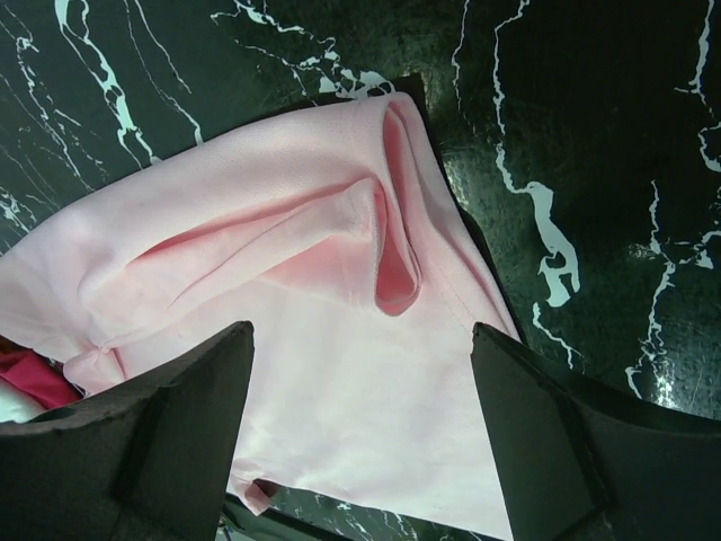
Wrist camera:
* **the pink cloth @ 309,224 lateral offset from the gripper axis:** Left 2 centimeters.
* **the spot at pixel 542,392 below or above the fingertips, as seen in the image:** Below.
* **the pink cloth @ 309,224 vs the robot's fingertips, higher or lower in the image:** Higher.
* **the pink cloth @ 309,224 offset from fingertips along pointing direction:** 5 centimeters.
